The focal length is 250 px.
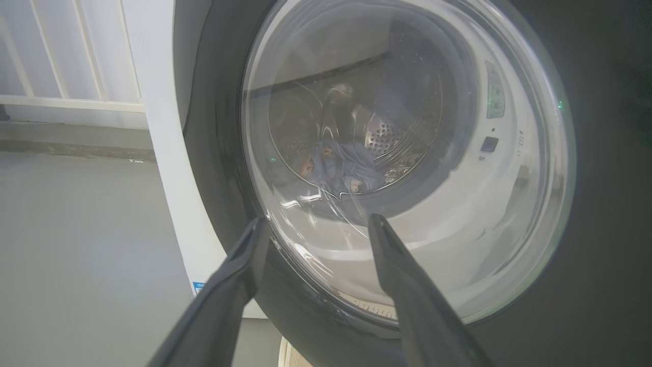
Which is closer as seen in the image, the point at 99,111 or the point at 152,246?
the point at 152,246

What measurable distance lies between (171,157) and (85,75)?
3.360 feet

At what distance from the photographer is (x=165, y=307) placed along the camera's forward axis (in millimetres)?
575

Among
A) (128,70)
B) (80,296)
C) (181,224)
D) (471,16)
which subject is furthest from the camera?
(128,70)

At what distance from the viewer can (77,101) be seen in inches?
39.74

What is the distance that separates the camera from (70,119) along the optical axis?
109.8 cm

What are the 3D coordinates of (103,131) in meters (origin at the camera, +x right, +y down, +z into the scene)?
(-1.034, -0.217, 1.124)

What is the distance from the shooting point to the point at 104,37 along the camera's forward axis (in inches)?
34.78

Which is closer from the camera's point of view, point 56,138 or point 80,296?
point 80,296

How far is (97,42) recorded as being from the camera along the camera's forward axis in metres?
0.890

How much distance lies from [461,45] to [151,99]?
393mm

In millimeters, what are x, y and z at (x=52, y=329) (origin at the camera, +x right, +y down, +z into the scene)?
(-594, 327, 499)

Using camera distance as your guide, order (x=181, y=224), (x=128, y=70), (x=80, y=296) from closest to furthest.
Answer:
(x=181, y=224) < (x=80, y=296) < (x=128, y=70)

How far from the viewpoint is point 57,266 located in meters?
0.639

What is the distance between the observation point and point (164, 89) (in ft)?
1.020

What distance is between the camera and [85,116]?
3.598 feet

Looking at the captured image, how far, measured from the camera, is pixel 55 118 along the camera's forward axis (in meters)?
1.088

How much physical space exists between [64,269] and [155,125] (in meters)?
0.639

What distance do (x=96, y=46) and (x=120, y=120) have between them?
12.98 inches

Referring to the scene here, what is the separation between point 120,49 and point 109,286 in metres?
0.855

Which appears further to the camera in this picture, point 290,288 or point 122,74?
point 122,74

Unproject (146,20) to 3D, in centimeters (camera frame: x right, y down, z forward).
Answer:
(-20.6, -18.2, 27.7)

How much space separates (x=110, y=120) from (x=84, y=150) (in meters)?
0.170
